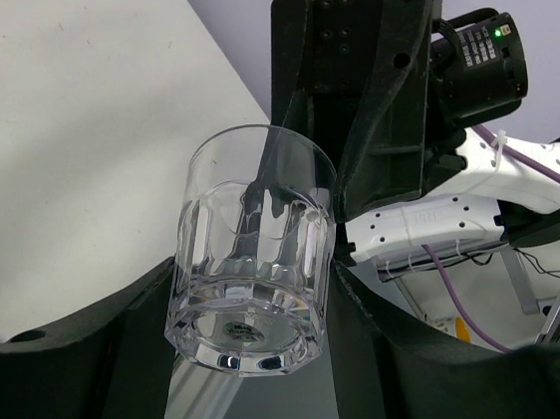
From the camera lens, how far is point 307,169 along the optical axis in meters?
0.14

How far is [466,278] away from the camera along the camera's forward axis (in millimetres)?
843

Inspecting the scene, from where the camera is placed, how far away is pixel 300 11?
0.20m

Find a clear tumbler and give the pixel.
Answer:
(253,279)

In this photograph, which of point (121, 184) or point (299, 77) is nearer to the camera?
point (299, 77)

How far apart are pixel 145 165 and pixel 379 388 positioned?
1.656ft

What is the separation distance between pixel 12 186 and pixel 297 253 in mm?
392

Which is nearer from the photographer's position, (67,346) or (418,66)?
(67,346)

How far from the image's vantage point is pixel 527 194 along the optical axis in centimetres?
41.2

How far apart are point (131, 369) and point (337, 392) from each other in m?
0.06

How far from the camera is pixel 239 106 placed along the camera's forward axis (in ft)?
2.41

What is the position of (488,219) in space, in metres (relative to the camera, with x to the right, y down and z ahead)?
(0.259, 0.013, 0.487)

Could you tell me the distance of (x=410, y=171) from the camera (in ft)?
0.63

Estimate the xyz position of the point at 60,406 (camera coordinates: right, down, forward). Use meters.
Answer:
(-0.035, 0.031, 0.059)

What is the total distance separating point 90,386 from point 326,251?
8.4cm

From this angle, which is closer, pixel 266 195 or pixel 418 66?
pixel 266 195

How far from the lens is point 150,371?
4.04 inches

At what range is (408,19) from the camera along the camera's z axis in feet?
0.58
